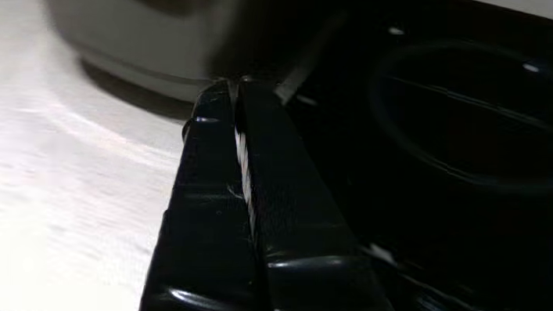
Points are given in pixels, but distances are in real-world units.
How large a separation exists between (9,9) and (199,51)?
1.045 feet

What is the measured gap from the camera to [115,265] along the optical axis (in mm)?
343

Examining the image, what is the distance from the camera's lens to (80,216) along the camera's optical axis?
0.367 metres

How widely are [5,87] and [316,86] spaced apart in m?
0.299

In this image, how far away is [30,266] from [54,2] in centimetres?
20.8

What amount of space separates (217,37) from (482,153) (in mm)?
231

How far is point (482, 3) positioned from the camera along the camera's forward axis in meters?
0.583

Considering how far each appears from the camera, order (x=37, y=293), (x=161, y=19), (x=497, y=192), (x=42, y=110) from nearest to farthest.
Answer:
(x=37, y=293) → (x=161, y=19) → (x=497, y=192) → (x=42, y=110)

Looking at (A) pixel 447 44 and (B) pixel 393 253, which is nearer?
(B) pixel 393 253

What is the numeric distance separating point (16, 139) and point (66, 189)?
0.255 feet

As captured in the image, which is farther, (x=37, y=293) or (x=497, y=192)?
(x=497, y=192)

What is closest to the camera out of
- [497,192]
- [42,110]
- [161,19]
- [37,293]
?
[37,293]

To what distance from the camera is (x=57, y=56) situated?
1.612 feet

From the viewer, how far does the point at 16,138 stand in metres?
0.413

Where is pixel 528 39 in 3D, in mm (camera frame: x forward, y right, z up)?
(541, 249, 117)

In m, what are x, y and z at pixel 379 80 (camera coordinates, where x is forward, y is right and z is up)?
(0.485, 0.094, 0.070)

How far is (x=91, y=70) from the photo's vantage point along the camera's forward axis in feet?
1.572

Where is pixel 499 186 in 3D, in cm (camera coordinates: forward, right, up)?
(41.0, 16.4, -2.2)

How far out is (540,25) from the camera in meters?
0.560

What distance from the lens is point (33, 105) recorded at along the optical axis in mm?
441

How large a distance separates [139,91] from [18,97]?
4.56 inches

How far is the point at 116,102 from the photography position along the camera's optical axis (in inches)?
17.76

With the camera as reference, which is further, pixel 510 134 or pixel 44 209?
pixel 510 134
